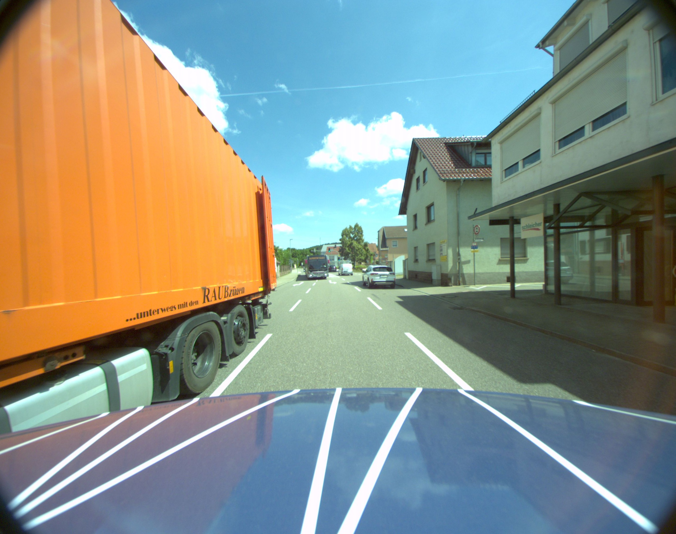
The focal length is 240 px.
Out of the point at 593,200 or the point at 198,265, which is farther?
the point at 593,200

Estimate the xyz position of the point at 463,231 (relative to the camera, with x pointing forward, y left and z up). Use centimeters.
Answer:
(1497, -782, 237)

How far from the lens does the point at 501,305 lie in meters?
9.40

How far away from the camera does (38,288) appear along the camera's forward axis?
146cm

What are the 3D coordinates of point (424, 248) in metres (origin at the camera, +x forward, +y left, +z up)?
(19.09, -6.87, 1.71)

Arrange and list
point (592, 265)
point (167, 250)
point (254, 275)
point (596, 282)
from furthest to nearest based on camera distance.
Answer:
point (592, 265)
point (596, 282)
point (254, 275)
point (167, 250)

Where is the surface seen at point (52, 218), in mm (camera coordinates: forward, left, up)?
(1560, 1882, 335)

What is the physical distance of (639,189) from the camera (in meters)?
5.55

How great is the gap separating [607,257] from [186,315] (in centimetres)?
1155

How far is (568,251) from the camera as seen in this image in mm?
8923

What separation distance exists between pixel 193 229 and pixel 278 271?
3370 cm

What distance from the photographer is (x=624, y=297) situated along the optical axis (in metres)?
7.31

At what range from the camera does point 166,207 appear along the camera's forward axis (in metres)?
2.65

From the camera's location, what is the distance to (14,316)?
1.36 metres

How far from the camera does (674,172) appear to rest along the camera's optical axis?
14.9 ft

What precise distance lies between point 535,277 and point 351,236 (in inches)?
1681

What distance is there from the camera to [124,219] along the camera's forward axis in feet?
6.94

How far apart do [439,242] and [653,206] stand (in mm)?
11072

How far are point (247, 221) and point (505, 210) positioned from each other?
8018 mm

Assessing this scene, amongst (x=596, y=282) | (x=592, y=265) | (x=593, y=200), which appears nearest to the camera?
(x=593, y=200)

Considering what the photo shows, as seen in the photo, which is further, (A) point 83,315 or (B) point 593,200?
(B) point 593,200

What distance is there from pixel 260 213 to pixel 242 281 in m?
2.34

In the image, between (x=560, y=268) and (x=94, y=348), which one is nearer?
(x=94, y=348)
